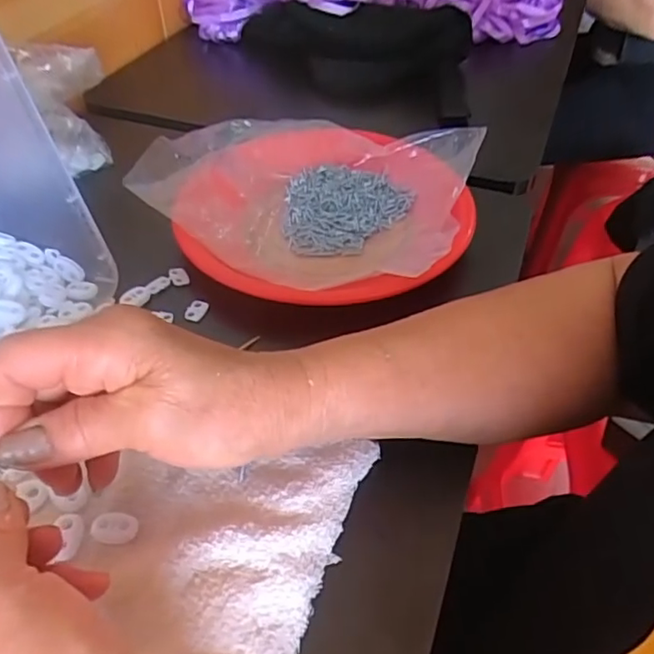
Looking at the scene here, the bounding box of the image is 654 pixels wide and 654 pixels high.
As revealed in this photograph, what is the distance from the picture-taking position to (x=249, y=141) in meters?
0.544

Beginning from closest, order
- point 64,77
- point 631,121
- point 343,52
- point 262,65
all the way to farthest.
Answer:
point 64,77 < point 343,52 < point 262,65 < point 631,121

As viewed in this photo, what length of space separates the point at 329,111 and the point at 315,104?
0.021 m

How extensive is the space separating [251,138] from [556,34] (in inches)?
19.18

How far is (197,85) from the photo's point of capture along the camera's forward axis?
74.8 centimetres

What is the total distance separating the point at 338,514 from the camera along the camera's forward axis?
29.4cm

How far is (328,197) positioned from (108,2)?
496 mm

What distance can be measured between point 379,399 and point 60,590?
0.151 m

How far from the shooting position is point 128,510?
29.3 cm

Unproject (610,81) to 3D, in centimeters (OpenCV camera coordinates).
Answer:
(54.6, -47.3, 116.1)

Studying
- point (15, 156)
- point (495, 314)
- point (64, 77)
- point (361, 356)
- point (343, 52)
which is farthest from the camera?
point (343, 52)

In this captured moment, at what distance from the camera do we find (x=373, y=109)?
0.693 meters

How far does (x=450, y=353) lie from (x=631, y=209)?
799 mm

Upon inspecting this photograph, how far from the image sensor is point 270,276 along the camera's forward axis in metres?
0.439

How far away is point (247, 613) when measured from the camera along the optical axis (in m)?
0.253

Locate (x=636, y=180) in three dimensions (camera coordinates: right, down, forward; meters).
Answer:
(0.627, -0.296, 1.217)

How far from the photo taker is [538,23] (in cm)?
79.0

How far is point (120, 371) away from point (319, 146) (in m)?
0.375

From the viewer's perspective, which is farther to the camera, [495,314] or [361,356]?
[495,314]

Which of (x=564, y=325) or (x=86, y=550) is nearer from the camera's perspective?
(x=86, y=550)

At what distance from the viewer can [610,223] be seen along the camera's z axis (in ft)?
3.154

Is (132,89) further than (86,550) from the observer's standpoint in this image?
Yes

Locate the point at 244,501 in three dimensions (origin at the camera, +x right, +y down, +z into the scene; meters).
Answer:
(-0.041, 0.087, 0.293)
